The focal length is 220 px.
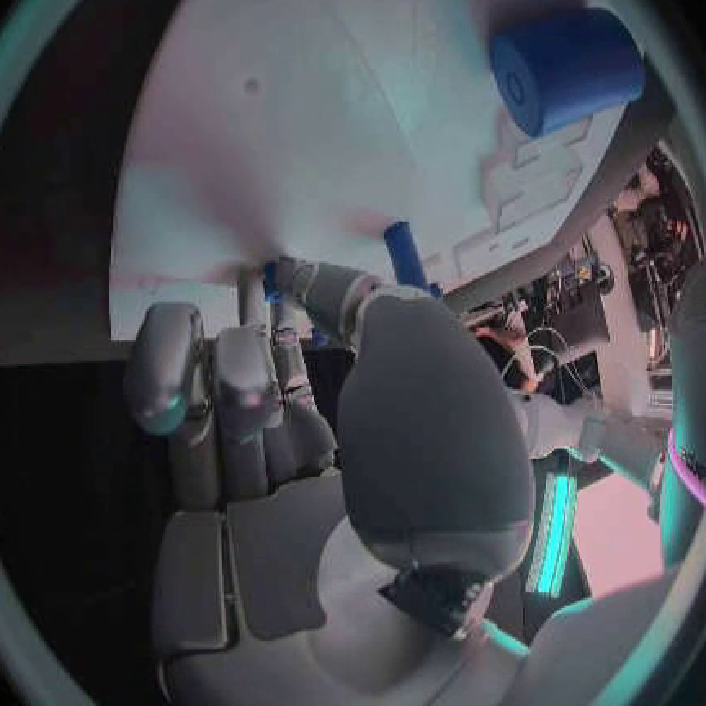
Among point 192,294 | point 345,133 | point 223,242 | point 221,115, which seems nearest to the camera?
point 221,115

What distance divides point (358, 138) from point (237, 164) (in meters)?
0.045

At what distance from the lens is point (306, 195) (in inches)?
3.25

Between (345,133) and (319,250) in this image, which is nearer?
(345,133)

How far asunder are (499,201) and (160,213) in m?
0.172

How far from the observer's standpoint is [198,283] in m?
0.101

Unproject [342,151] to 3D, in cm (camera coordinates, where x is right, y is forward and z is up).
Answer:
(-0.3, 7.0, 6.2)

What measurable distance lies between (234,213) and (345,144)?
0.049 meters

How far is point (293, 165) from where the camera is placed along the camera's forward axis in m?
0.068

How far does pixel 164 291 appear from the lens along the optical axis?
9.1 centimetres

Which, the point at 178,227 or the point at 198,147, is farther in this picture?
the point at 178,227

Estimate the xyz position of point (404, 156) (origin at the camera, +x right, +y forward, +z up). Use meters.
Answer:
(0.024, 0.082, 0.070)

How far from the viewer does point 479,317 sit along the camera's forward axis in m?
1.564

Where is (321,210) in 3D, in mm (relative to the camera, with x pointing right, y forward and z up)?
(-14, 94, 54)

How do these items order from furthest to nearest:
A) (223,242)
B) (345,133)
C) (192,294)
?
(192,294) > (223,242) > (345,133)

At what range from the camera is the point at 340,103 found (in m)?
0.054

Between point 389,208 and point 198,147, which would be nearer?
point 198,147

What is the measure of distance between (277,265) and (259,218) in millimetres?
27

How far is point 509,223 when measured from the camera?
0.416 feet

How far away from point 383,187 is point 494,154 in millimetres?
70

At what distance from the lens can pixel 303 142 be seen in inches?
2.41

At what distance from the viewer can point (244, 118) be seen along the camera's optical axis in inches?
1.78

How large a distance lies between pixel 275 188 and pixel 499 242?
217 mm
